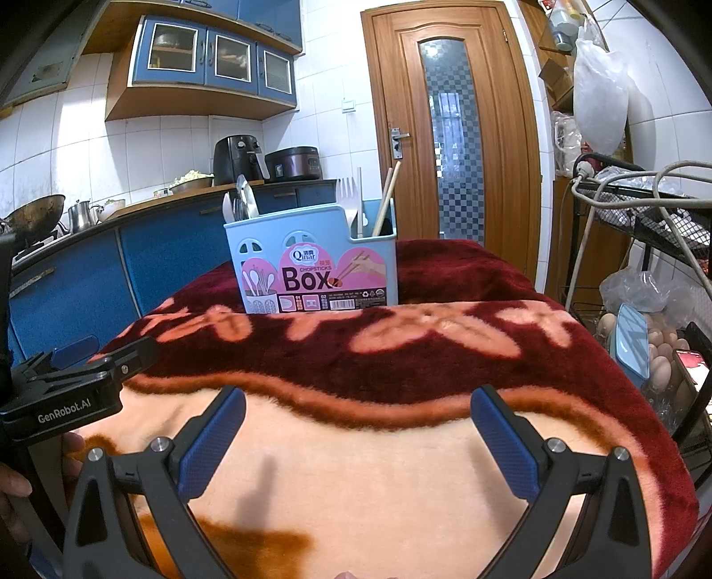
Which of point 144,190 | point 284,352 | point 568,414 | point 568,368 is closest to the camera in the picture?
point 568,414

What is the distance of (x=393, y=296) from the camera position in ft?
0.961

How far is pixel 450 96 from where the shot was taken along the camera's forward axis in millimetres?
1042

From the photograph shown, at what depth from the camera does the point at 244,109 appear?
1163 millimetres

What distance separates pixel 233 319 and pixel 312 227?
13.9 centimetres

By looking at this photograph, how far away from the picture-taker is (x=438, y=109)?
1100mm

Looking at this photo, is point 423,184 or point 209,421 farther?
point 423,184

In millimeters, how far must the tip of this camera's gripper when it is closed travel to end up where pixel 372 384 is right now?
52

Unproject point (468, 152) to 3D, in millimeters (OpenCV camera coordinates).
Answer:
(577, -807, 1154)

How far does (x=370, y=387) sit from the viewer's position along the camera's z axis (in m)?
0.176

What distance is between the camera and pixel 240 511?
96 mm

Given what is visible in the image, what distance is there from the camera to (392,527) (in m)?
0.088

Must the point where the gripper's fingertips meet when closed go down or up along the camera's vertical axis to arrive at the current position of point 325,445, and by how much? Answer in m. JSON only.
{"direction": "down", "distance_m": 0.037}

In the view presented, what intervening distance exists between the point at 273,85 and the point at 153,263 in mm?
1242

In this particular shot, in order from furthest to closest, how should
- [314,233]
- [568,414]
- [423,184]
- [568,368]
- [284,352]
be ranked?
[423,184] > [314,233] > [284,352] > [568,368] > [568,414]

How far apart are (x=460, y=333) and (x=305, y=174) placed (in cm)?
137.1

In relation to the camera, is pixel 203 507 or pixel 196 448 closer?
pixel 196 448

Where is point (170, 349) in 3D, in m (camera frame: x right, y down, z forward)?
(-0.201, 0.043, 0.242)

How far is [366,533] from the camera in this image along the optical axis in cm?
8.6

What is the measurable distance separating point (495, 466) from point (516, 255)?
1.450 metres

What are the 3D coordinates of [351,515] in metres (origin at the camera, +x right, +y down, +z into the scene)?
(-0.002, 0.091, 0.095)

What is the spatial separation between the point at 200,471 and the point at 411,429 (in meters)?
0.109

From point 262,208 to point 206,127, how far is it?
0.758 metres

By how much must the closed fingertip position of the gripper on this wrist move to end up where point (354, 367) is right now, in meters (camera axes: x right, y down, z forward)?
(-0.003, 0.006, 0.067)

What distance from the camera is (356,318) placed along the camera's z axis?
10.54 inches

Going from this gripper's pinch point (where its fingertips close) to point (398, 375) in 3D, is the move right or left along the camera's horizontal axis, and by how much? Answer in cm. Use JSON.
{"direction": "right", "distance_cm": 2.8}

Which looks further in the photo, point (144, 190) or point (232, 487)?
point (144, 190)
